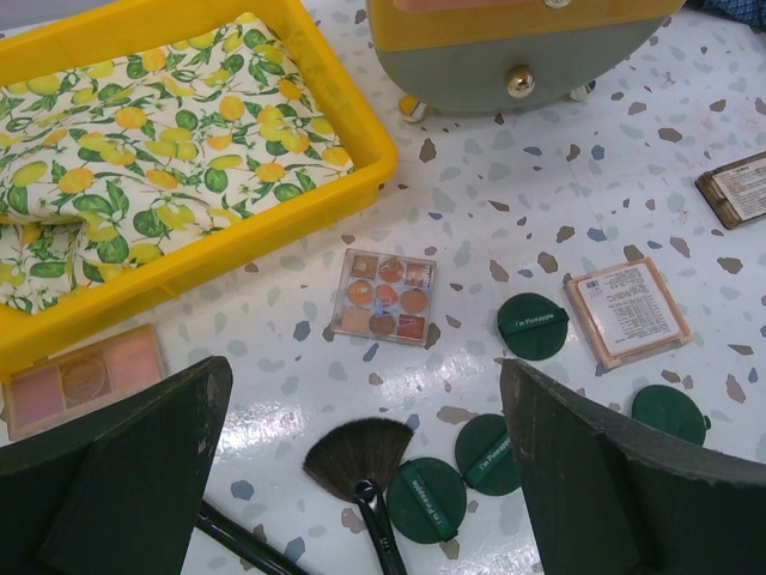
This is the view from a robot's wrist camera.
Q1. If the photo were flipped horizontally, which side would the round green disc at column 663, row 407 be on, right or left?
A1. left

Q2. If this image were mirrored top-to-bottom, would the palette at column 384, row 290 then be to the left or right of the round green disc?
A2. left

